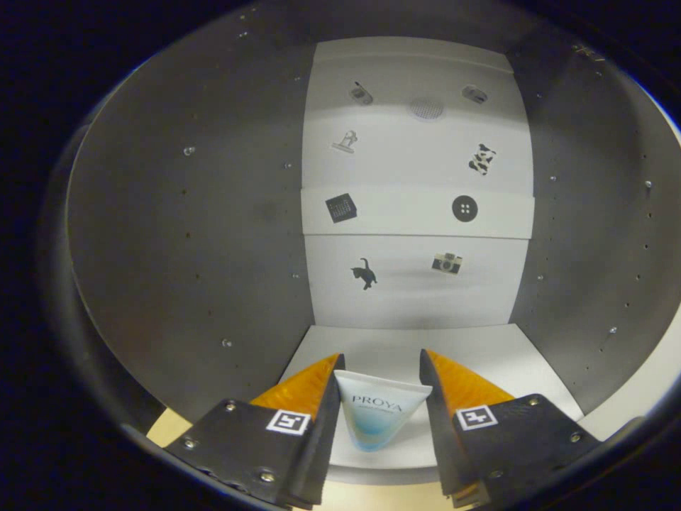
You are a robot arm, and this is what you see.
Range to the cabinet floor at <413, 348> in centimetres?
Approx. 28.1cm.
Range to pixel <473, 160> in centimetres?
Approx. 26.8cm.
Range to pixel <228, 297> in centimetres?
Approx. 17.6cm.
Range to pixel <516, 395> in centimetres?
Approx. 15.3cm.
Range to pixel <547, 231> in centimetres?
Approx. 22.0cm.
Range to pixel <479, 409> in centimetres?
Approx. 5.6cm.
Which is nearest the camera out of pixel <476, 257> and pixel <552, 177>?
Pixel <552, 177>.
Measure pixel <476, 257> to the cabinet floor at <413, 348>, straight line. (in centimetres)
Approx. 17.8cm.
